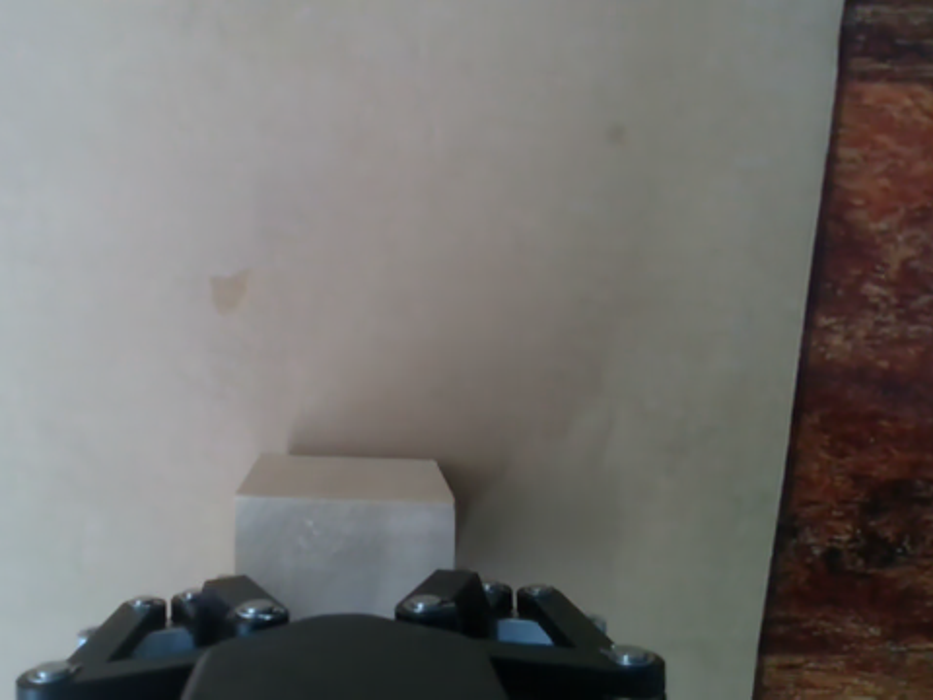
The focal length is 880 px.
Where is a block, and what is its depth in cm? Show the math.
Pixel: (345, 518)
Opposite edges: (236, 536), (453, 536)
Apparent span = 453 - 236 = 217 px
Physical span: about 4.7 cm
Distance = focal length * physical span / apparent span = 880 * 4.7 / 217 = 19.1 cm
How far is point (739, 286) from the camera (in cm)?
28.2
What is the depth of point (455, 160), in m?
0.277
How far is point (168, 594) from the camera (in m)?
0.306
